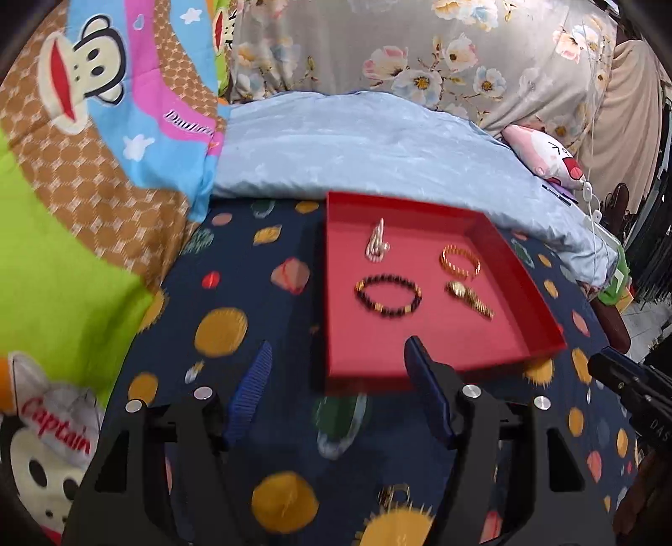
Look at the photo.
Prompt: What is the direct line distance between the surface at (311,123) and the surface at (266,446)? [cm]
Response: My estimate is 68.9 cm.

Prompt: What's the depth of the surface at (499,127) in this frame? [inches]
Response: I'd estimate 34.9 in.

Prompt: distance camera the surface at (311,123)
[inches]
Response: The surface at (311,123) sits about 23.7 in away.

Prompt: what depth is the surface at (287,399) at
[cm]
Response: About 18.1 cm from the camera.

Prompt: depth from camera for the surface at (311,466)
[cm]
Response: Maybe 14.5 cm.

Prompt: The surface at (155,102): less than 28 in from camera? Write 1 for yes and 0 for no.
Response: 1

